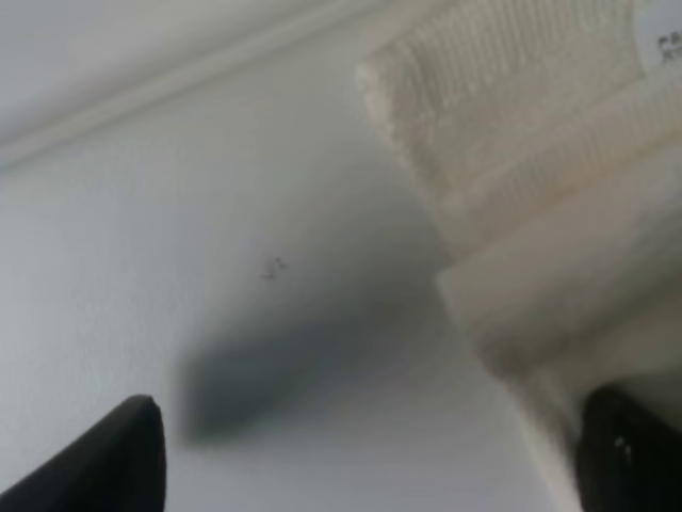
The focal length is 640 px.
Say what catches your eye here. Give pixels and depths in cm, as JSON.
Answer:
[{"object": "cream towel", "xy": [544, 181], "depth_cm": 10.7}]

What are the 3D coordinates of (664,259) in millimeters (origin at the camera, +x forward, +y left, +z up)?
(110, -53, 0)

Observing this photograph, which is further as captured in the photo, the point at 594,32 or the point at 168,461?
the point at 168,461

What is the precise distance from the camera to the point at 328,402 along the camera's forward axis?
0.121 metres

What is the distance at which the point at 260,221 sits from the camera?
11.0 cm

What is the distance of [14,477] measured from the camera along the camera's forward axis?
12.7 cm

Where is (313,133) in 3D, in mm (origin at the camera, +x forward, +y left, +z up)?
(105, 5, 20)

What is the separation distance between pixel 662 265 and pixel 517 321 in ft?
0.084

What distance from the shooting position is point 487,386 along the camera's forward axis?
0.393 ft

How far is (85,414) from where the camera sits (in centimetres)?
12.3

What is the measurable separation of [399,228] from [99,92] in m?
0.053

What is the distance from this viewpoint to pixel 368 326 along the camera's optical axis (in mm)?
116

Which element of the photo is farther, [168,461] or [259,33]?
[168,461]

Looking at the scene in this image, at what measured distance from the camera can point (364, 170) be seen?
0.350 ft

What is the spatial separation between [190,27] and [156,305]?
0.047 meters

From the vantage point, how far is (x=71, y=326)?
117mm

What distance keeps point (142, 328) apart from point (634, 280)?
86 millimetres
